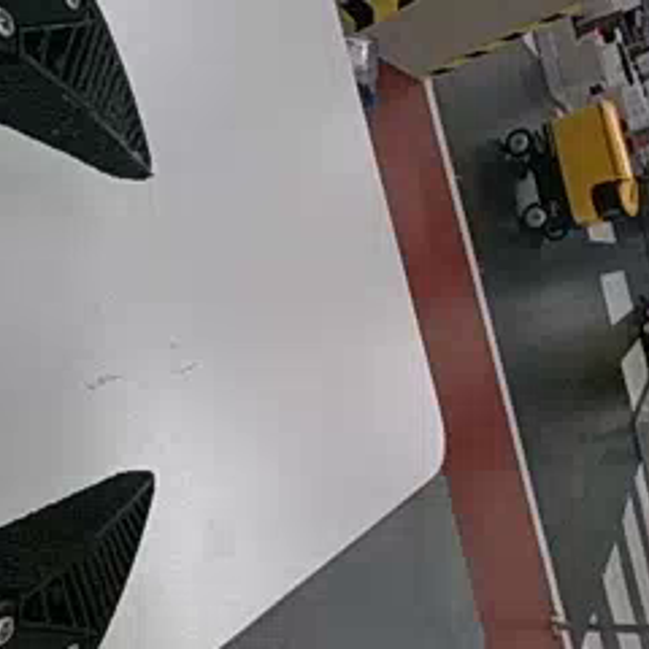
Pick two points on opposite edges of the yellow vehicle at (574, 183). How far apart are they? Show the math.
True size ≈ 74.0 cm
Edge pixels: (557, 119), (587, 226)
Size in pixels = sqrt((587 - 557)^2 + (226 - 119)^2) = 111 px
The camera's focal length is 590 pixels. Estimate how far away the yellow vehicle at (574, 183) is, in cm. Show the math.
Depth = focal length * true size / size in pixels = 590 * 74.0 / 111 = 393.3 cm
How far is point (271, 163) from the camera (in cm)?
40.6
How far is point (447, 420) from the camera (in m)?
2.512
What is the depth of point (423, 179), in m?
2.844
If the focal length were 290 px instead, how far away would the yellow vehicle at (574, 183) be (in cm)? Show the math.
Depth = focal length * true size / size in pixels = 290 * 74.0 / 111 = 193.3 cm
